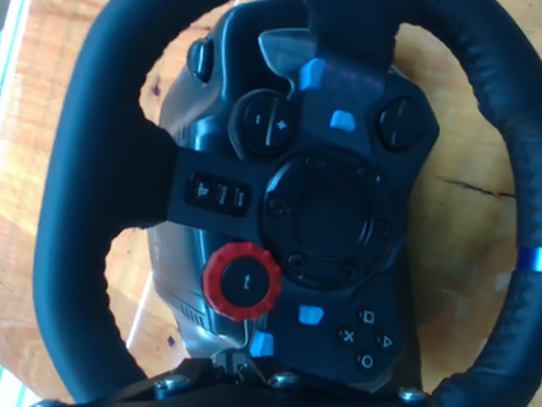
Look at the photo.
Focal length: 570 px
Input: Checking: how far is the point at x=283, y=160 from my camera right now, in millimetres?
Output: 258
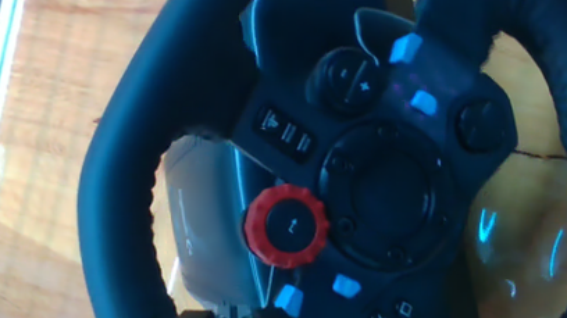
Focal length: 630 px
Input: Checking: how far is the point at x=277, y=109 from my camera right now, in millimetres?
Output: 277
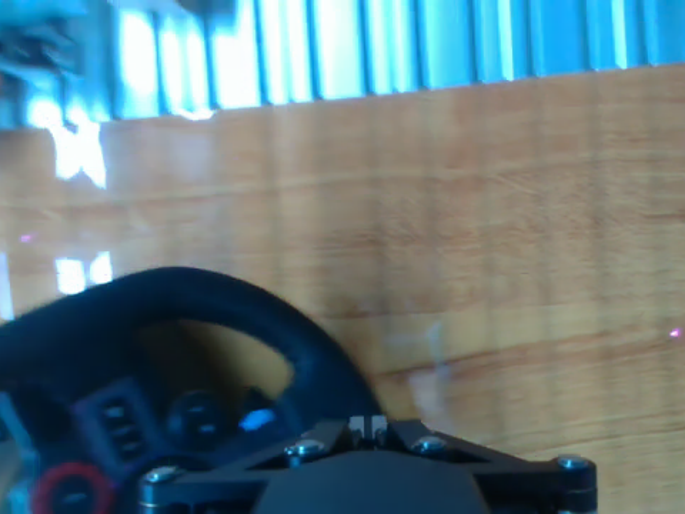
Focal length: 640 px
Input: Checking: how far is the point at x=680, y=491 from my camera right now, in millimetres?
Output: 455
